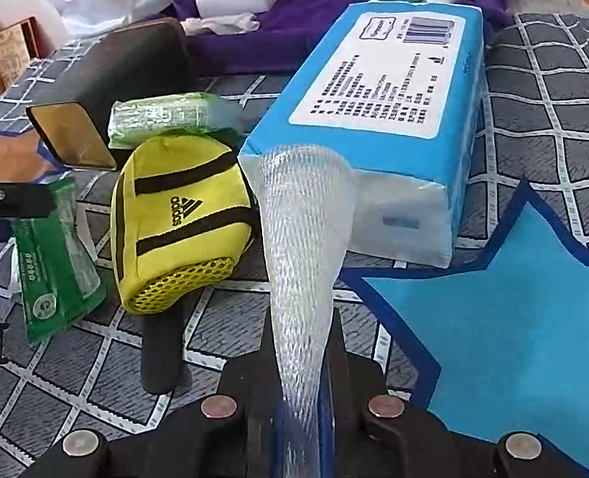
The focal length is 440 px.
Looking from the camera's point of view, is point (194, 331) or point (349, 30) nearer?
point (194, 331)

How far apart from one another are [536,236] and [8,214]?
260mm

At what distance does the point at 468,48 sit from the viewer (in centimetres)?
20.0

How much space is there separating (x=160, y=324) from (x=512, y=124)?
22.3 cm

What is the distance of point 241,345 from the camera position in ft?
0.609

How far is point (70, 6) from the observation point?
0.502 meters

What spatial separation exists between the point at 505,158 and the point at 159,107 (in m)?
0.199

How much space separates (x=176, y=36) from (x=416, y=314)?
0.280 meters

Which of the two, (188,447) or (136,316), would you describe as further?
(136,316)

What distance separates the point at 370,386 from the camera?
8.8 centimetres

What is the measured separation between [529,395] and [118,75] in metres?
0.304

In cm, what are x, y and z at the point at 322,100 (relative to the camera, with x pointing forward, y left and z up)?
(19.1, -1.3, 6.2)

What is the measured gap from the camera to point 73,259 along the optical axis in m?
0.224

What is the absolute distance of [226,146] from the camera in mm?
254

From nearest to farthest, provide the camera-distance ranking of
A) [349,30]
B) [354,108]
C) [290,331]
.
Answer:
[290,331], [354,108], [349,30]

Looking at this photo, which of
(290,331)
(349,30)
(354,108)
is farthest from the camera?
(349,30)

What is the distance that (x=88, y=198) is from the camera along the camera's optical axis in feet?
0.927

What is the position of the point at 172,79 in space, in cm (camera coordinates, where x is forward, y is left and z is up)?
(32.6, 9.8, 12.6)

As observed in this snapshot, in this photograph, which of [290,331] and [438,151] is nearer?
[290,331]

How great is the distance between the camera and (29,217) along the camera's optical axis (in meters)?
0.206

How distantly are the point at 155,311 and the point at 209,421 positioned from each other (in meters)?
0.131

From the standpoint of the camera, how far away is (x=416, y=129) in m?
0.166

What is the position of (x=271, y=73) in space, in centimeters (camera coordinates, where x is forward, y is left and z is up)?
(33.6, 1.8, 13.2)
